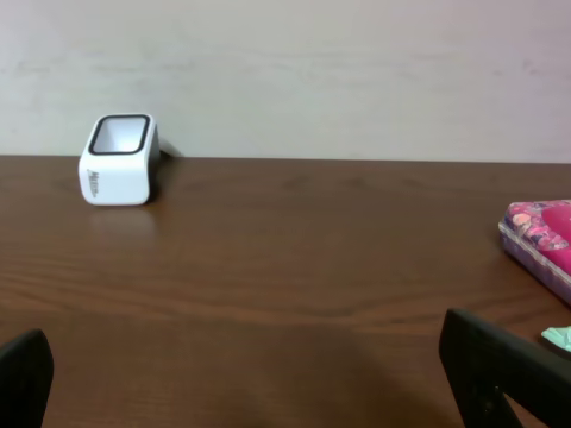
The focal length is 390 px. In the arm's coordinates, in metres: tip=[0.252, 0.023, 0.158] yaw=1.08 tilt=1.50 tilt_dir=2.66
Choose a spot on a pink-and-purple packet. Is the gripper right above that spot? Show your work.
Pink-and-purple packet: at (559, 233)
Going straight down, the gripper lands: below the image
Error right in the image ≈ 0.276 m
Error up in the image ≈ 0.219 m
Image right, in the arm's axes = (cos(yaw), sin(yaw)) = (cos(1.08), sin(1.08)) = (0.471, 0.882)
Image up, in the arm's axes = (-sin(yaw), cos(yaw)) = (-0.882, 0.471)
Move = error right * image right + error up * image up = 0.276 * (0.471, 0.882) + 0.219 * (-0.882, 0.471) = (-0.063, 0.347) m
Goal = tip + move = (0.252, 0.023) + (-0.063, 0.347) = (0.189, 0.370) m
Length of the move = sqrt((-0.063)^2 + 0.347^2) = 0.353 m
Lined up (within 0.02 m)? 0.353 >= 0.02, so no
